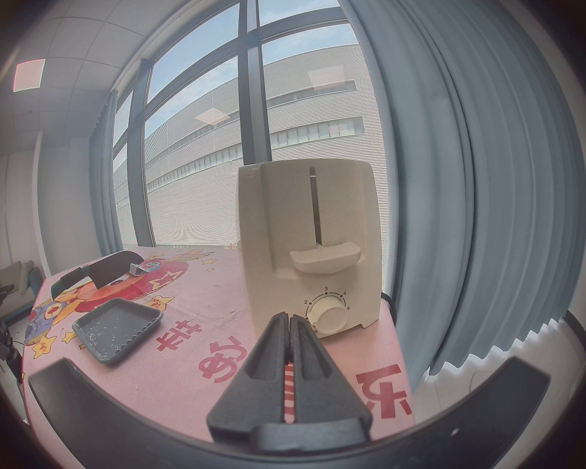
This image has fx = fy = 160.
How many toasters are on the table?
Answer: There is one toaster on the table.
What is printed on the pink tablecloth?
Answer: It has colorful cartoon artwork with yellow stars and large red characters.
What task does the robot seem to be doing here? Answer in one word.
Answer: Toasting
I need the actual distance from the dial at pixel x=328, y=316 to the point at x=285, y=141, not the on-screen one. [cm] Roughly is fine. Reply in plain English.
Answer: 81 centimeters
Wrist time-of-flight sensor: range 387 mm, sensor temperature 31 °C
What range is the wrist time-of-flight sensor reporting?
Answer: The wrist time-of-flight sensor is reporting a range of 387 mm.
